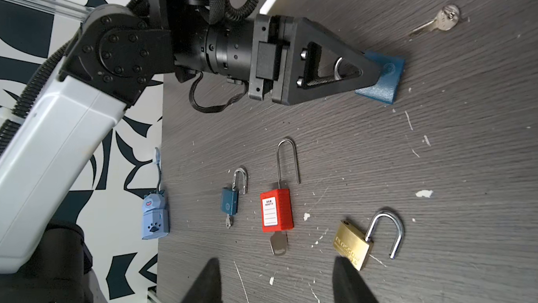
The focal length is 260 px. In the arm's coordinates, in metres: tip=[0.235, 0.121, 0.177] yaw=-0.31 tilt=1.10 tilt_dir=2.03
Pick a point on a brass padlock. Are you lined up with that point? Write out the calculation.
Brass padlock: pixel (354, 245)
Spot straight below the gripper: (459, 227)
Error right in the picture: about -0.085 m
Error up in the picture: about -0.023 m
Picture right, in the arm's axes = (cos(yaw), sin(yaw)) = (cos(-0.31), sin(-0.31)) = (0.952, -0.305)
Picture up, in the arm's axes = (-sin(yaw), cos(yaw)) = (0.305, 0.952)
Move = error right * picture right + error up * picture up = -0.085 * (0.952, -0.305) + (-0.023) * (0.305, 0.952) = (-0.088, 0.004) m
Target = tip + move = (0.235, 0.121) + (-0.088, 0.004) = (0.147, 0.125) m
Distance to move = sqrt((-0.088)^2 + 0.004^2) = 0.088 m
Lined up (within 0.02 m)? 0.088 >= 0.02, so no
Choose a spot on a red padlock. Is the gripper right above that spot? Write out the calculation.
Red padlock: pixel (275, 199)
Spot straight below the gripper: (459, 227)
Error right in the picture: about -0.187 m
Error up in the picture: about 0.013 m
Picture right, in the arm's axes = (cos(yaw), sin(yaw)) = (cos(-0.31), sin(-0.31)) = (0.952, -0.305)
Picture up, in the arm's axes = (-sin(yaw), cos(yaw)) = (0.305, 0.952)
Move = error right * picture right + error up * picture up = -0.187 * (0.952, -0.305) + 0.013 * (0.305, 0.952) = (-0.174, 0.069) m
Target = tip + move = (0.235, 0.121) + (-0.174, 0.069) = (0.061, 0.190) m
Distance to move = sqrt((-0.174)^2 + 0.069^2) = 0.187 m
Lined up (within 0.02 m)? 0.187 >= 0.02, so no
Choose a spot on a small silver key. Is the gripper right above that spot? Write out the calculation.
Small silver key: pixel (448, 15)
Spot straight below the gripper: (459, 227)
Error right in the picture: about 0.016 m (measured parallel to the ground, though from here the point appears left of the landing spot)
Error up in the picture: about 0.150 m
Picture right, in the arm's axes = (cos(yaw), sin(yaw)) = (cos(-0.31), sin(-0.31)) = (0.952, -0.305)
Picture up, in the arm's axes = (-sin(yaw), cos(yaw)) = (0.305, 0.952)
Move = error right * picture right + error up * picture up = 0.016 * (0.952, -0.305) + 0.150 * (0.305, 0.952) = (0.061, 0.138) m
Target = tip + move = (0.235, 0.121) + (0.061, 0.138) = (0.296, 0.259) m
Distance to move = sqrt(0.061^2 + 0.138^2) = 0.151 m
Lined up (within 0.02 m)? 0.151 >= 0.02, so no
